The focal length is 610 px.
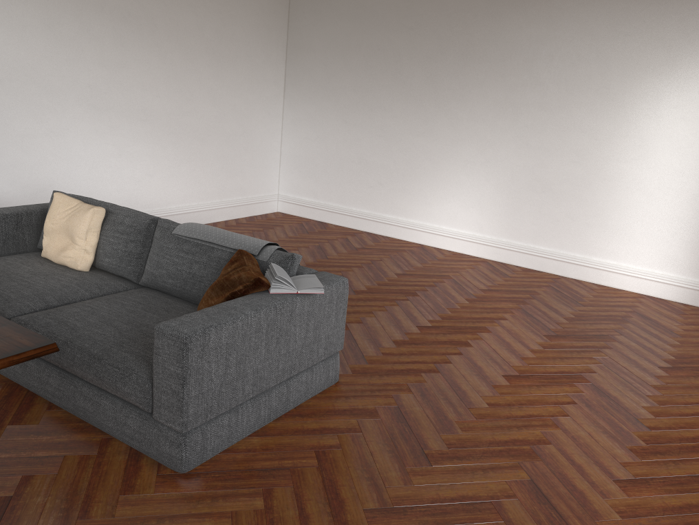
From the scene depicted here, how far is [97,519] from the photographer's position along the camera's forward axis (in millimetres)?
2313

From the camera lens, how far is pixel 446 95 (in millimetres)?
6868

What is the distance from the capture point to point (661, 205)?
19.3 ft

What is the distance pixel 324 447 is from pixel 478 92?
4.87 m

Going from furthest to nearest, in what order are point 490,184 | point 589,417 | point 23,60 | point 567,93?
point 490,184
point 567,93
point 23,60
point 589,417

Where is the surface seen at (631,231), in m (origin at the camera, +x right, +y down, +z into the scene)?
(2.81, -0.31, 6.07)

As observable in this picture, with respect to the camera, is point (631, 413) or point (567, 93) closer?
point (631, 413)

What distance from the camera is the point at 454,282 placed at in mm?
5890

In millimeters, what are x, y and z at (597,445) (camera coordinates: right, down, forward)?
(1301, 958, 3179)

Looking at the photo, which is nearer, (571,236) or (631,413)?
(631,413)

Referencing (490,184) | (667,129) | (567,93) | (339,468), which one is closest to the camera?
(339,468)

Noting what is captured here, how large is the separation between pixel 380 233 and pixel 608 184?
2696mm

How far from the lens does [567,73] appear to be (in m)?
6.14

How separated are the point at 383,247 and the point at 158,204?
8.34 feet

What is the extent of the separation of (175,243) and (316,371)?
118 centimetres

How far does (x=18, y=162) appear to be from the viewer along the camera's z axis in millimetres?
5315

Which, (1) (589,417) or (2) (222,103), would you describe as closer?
(1) (589,417)

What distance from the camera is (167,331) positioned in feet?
8.25

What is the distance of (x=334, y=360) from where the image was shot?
3.53m

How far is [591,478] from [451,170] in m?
4.60

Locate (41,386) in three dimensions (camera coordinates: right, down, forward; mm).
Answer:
(-1578, 637, 3117)

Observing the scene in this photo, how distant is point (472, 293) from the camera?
18.4 ft

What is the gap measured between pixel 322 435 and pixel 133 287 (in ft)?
5.41
